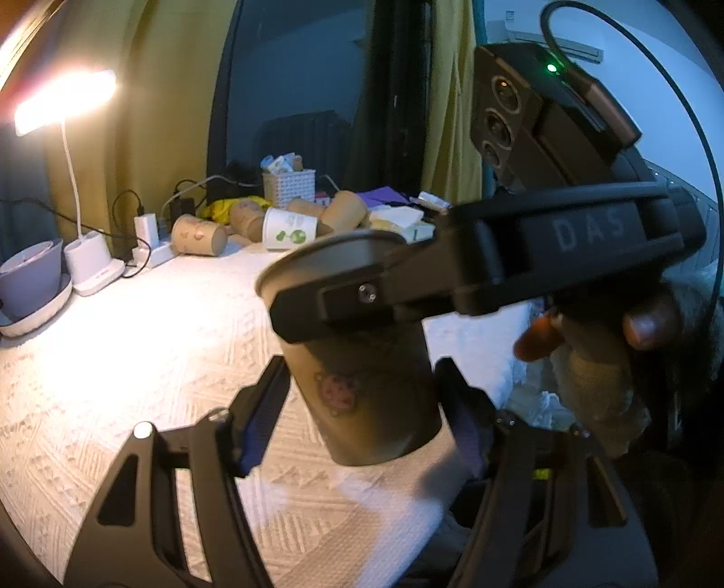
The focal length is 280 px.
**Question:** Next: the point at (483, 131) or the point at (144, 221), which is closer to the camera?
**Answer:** the point at (483, 131)

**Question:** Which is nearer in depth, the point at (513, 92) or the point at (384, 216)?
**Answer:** the point at (513, 92)

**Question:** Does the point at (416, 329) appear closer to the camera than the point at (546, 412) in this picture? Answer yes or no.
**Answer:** yes

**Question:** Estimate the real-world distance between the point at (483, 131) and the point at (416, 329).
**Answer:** 11.1 centimeters

